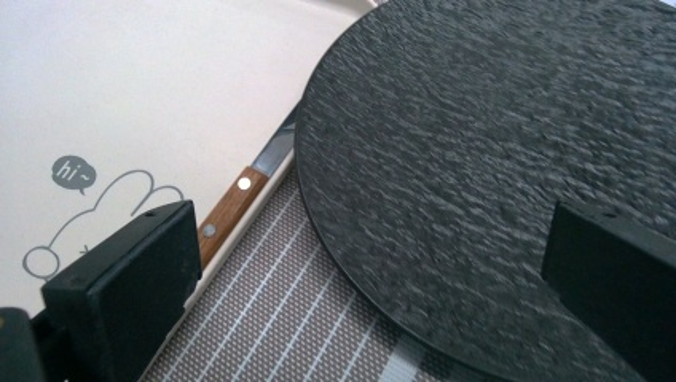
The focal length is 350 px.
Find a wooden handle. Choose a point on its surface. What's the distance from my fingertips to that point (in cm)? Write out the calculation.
Where the fingertips would meet: at (364, 210), depth ≈ 11.2 cm
Wooden handle: at (222, 220), depth ≈ 15.8 cm
Ahead = object depth − fingertip depth = 15.8 − 11.2 = 4.6 cm
Right of the fingertips ≈ -6.1 cm
Down from the fingertips ≈ 0.7 cm
Total distance = √(ahead² + right² + down²) = √(4.6² + (-6.1)² + 0.7²) = 7.7 cm
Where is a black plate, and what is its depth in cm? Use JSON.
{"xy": [488, 107], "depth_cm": 17.2}
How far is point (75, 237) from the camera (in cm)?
17.7
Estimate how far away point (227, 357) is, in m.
0.15
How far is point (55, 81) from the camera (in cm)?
22.8
